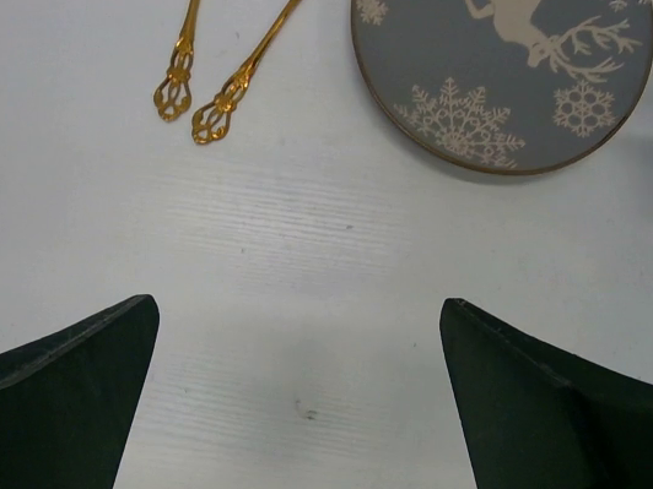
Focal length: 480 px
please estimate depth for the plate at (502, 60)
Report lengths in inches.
13.4 in
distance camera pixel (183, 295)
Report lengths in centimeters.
32.0 cm
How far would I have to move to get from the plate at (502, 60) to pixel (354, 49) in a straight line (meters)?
0.105 m
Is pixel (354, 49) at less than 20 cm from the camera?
no
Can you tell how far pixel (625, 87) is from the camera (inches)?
13.3 in
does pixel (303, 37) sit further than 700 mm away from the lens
no
